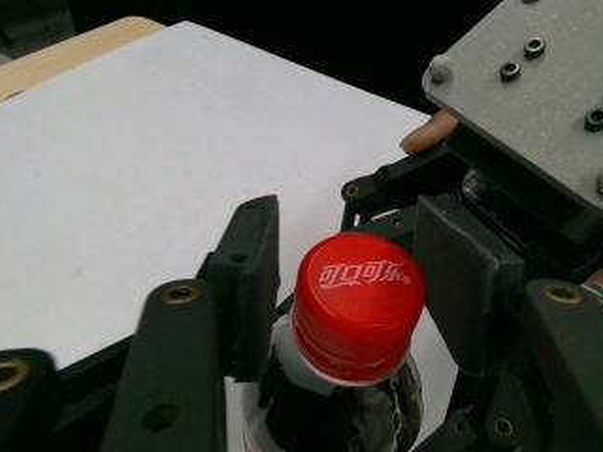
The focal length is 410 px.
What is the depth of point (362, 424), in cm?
11.9
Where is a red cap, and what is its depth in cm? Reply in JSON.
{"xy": [360, 287], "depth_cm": 10.3}
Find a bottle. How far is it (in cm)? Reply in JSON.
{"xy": [332, 400], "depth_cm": 11.7}
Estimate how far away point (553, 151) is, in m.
0.091
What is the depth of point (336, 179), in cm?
41.2
